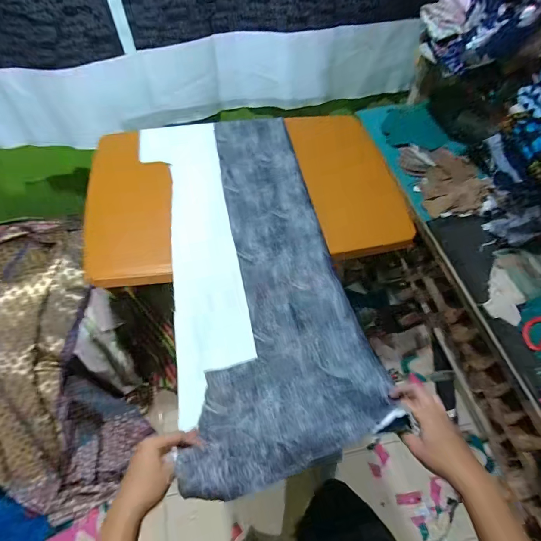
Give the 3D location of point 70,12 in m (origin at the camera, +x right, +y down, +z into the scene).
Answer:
(-0.467, -0.604, 0.793)

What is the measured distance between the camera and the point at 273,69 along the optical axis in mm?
1081

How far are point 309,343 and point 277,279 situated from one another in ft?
0.528

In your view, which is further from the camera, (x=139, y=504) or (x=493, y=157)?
(x=493, y=157)

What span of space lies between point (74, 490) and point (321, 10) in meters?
1.623

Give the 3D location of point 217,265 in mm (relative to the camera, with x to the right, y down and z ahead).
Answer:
(-111, -10, 706)

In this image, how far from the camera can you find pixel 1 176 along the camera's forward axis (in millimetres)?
1179

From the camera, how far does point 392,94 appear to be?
1.266 metres

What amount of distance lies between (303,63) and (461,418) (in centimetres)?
137.1

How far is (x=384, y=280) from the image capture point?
4.887 ft

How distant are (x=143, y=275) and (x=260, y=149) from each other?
0.455 meters

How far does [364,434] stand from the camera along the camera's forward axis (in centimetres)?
42.3

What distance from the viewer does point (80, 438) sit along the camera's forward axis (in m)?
1.065

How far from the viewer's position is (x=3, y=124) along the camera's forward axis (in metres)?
0.998

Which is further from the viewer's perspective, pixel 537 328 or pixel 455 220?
pixel 455 220

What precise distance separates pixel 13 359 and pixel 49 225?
1.331 feet

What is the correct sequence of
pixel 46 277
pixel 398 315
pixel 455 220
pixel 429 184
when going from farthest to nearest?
pixel 398 315, pixel 429 184, pixel 455 220, pixel 46 277

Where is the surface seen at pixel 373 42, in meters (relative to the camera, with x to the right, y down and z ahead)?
(0.329, -0.728, 1.083)

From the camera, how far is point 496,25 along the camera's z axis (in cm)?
70.9

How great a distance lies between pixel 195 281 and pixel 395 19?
1.015 m

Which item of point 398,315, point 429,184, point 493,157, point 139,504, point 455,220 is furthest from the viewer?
point 398,315

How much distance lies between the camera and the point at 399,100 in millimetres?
1257

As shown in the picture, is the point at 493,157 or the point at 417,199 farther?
the point at 417,199
